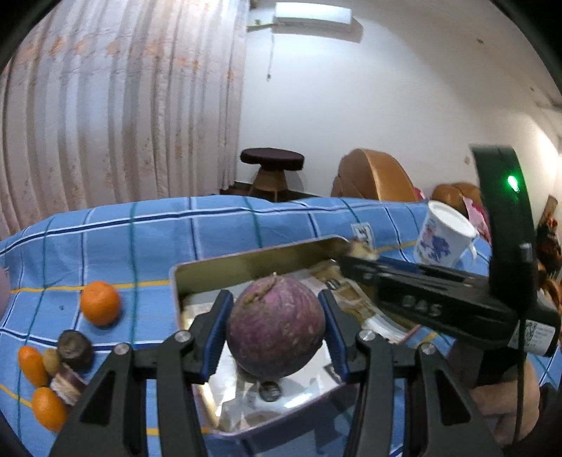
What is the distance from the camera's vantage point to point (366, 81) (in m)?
1.693

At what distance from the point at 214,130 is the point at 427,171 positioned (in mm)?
2474

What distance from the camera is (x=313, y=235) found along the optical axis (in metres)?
0.281

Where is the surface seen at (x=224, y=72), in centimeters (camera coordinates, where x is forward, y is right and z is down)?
(153.3, -46.8, -158.4)

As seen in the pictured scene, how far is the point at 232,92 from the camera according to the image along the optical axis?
179.0 cm

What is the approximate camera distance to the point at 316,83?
183.0 centimetres

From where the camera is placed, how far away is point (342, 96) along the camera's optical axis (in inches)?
73.05

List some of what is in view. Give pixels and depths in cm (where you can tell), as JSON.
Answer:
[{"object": "dark fruit", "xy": [75, 349]}, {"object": "metal tin tray", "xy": [246, 260], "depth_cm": 21.6}, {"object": "round purple fruit", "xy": [275, 325], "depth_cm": 8.0}]

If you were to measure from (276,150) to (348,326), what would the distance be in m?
2.224

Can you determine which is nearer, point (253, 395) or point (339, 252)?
point (253, 395)

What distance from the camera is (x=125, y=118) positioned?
0.805 metres

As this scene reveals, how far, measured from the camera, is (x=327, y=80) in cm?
179.0

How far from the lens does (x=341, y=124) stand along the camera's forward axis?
2029 mm

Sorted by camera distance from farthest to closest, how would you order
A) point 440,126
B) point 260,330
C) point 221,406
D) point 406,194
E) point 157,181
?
point 440,126
point 157,181
point 406,194
point 221,406
point 260,330

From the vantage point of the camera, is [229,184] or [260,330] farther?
[229,184]

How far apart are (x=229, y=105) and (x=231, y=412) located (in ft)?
7.619

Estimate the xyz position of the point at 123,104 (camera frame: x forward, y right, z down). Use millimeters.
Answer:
(736, -785, -702)

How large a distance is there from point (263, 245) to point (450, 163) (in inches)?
117.14
